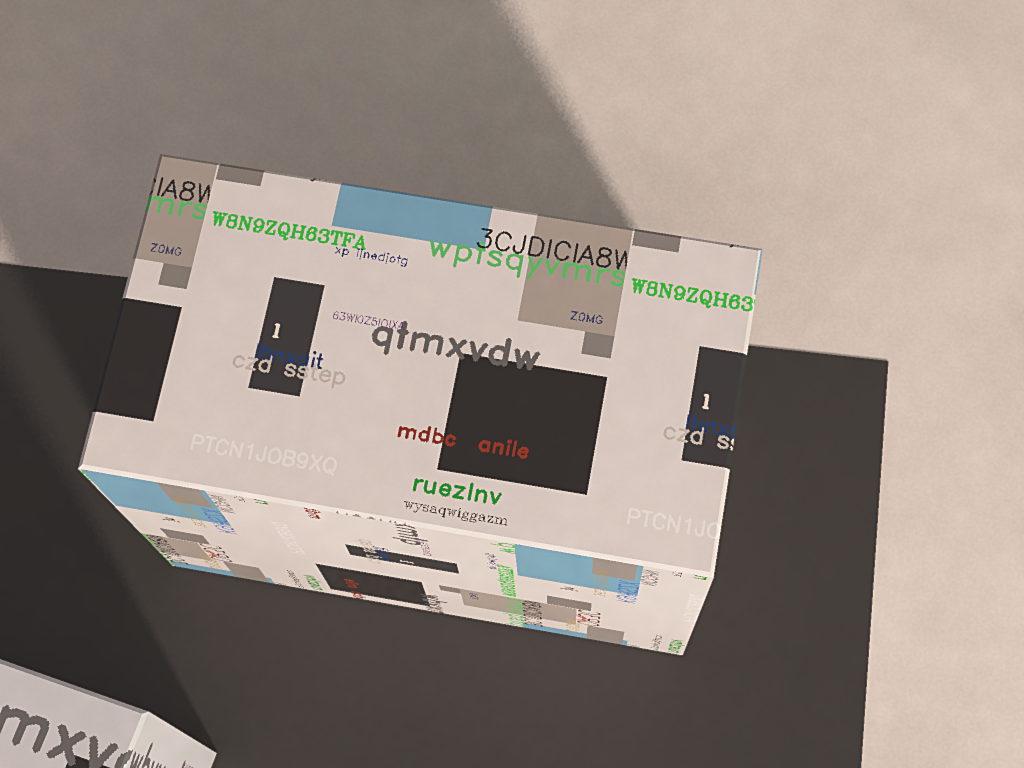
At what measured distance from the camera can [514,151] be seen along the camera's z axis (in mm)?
458

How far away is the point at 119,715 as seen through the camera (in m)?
0.342

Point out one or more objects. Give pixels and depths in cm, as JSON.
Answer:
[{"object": "box", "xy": [426, 401], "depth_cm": 34.4}]

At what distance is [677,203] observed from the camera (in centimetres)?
45.3

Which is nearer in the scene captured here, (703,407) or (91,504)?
(703,407)

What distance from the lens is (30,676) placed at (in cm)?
34.4

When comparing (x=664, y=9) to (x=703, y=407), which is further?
(x=664, y=9)

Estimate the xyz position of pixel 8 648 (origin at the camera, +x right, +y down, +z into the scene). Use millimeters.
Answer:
(-117, 61, 423)

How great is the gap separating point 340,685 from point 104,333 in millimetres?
105

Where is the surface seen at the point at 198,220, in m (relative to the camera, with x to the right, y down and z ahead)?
(-0.061, -0.032, 0.357)

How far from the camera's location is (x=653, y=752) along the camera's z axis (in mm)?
412

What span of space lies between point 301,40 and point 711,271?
16.4cm

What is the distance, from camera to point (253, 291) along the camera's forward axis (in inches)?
13.86

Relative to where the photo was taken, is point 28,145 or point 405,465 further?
point 28,145

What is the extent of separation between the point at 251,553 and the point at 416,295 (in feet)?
0.257

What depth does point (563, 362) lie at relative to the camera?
13.62 inches

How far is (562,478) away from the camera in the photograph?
13.35 inches

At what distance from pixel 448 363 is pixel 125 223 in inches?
5.58
